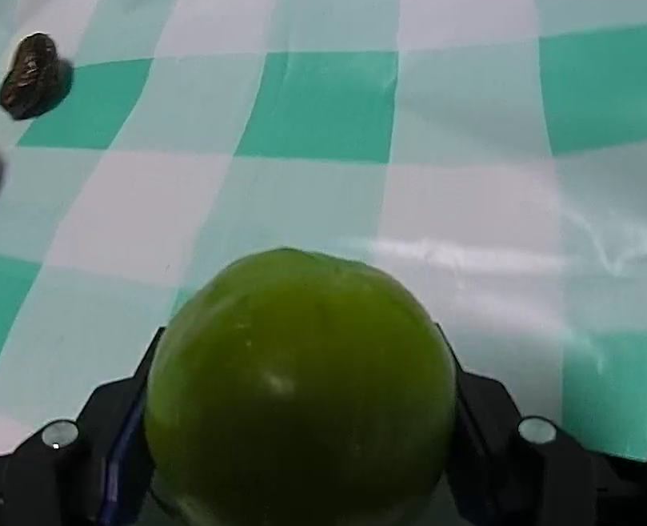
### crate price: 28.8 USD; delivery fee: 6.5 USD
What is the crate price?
The crate price is 28.8 USD.

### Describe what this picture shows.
A black gripper holds a round green fruit or vegetable above a green and white checked cloth, with a small dark wrinkled item lying nearby.

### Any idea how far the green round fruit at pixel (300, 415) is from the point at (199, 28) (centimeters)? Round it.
20 cm

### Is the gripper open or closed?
The gripper is partly open, with its jaws on either side of a round object.

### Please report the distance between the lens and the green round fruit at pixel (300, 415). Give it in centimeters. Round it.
7 cm

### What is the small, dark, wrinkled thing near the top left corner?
Possibly a dried fruit or date

